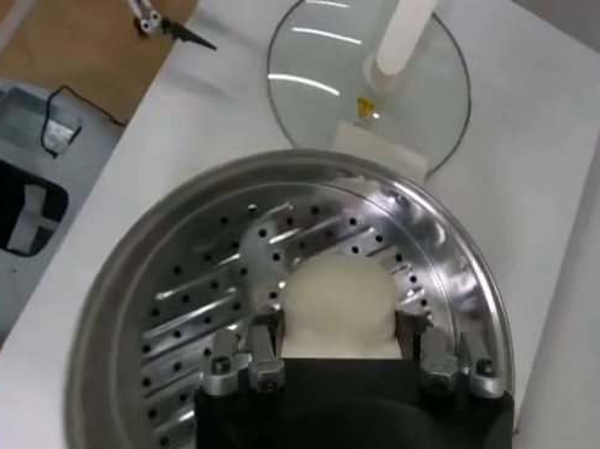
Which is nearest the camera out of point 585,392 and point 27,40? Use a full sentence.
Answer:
In this photo, of point 585,392 and point 27,40, the one closer to the camera is point 585,392.
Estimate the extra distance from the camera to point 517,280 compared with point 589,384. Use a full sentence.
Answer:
In this image, point 517,280 is behind point 589,384 by roughly 95 mm.
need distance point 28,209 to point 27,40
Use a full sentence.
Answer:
distance from point 28,209 to point 27,40 is roughly 652 mm
